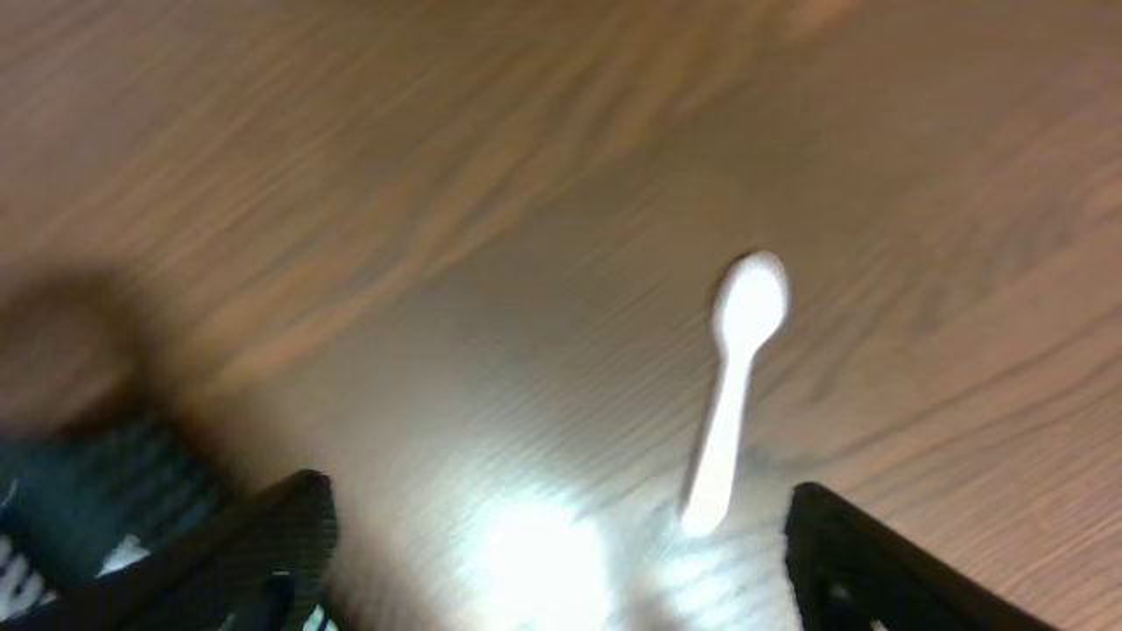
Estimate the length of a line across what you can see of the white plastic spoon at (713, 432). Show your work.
Physical size: about 16.7 cm
Edges: (684, 531), (767, 252)
Size in pixels = sqrt((767 - 684)^2 + (531 - 252)^2) = 291 px
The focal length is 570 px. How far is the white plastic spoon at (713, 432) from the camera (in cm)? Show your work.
Depth = focal length * physical size / size in pixels = 570 * 16.7 / 291 = 32.7 cm
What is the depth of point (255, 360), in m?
0.30
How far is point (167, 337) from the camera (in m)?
0.30
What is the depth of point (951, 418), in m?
0.33
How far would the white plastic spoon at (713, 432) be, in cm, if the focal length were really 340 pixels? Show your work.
Depth = focal length * physical size / size in pixels = 340 * 16.7 / 291 = 19.5 cm
